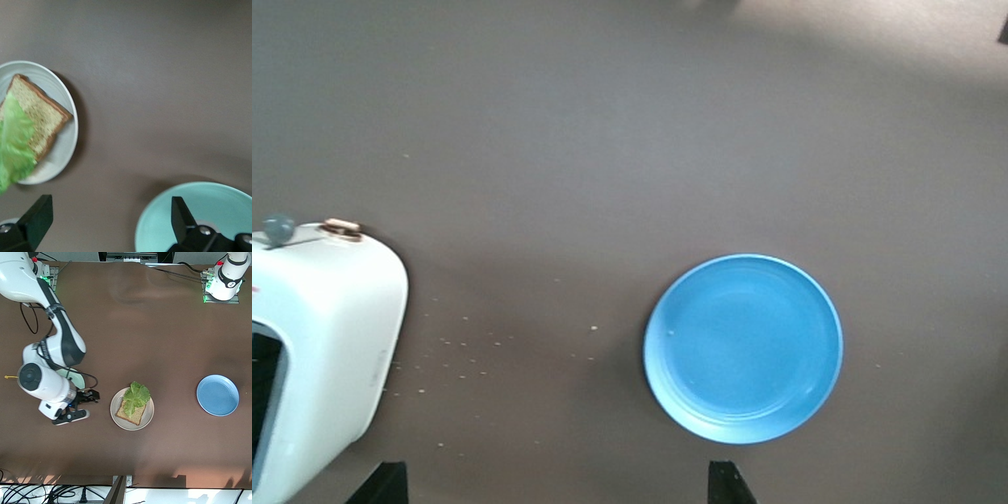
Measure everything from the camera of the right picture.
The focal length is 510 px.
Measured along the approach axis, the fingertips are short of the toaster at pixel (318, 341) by 21.2 cm.
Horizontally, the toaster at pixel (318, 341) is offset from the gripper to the left.
